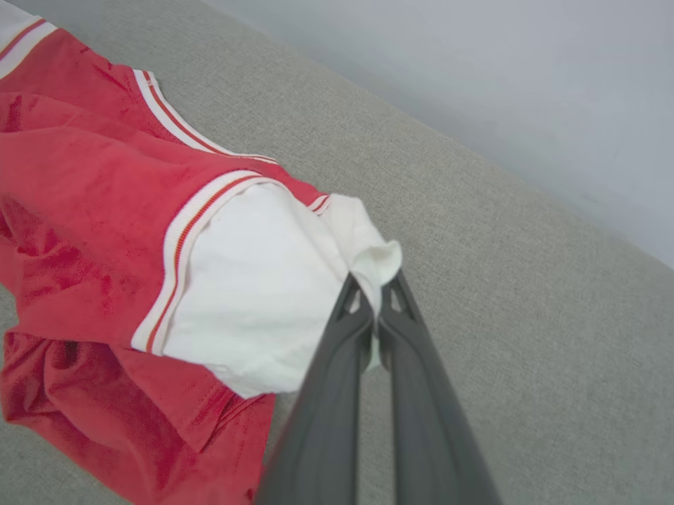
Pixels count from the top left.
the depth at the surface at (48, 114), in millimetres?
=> Approx. 245 mm
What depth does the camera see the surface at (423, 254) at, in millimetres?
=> Approx. 263 mm
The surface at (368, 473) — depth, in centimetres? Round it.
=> Approx. 21 cm
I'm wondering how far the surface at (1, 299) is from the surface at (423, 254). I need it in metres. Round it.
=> Approx. 0.29 m
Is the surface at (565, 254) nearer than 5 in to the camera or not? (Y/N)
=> N
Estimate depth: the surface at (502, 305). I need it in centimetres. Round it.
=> Approx. 25 cm
